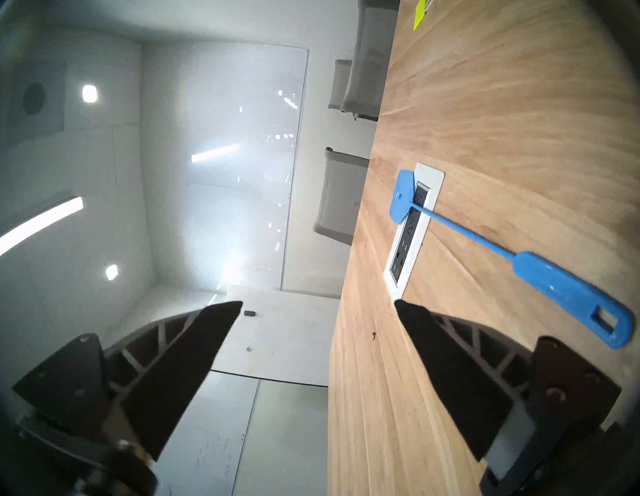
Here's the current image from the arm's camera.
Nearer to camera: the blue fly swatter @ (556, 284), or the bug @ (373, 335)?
blue fly swatter

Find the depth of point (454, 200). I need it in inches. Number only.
11.8

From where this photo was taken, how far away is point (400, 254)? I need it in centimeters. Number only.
46.0

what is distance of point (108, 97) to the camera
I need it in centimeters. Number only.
186.4

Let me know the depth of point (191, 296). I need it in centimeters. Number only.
325.3

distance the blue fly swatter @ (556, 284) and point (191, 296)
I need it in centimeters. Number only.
372.1

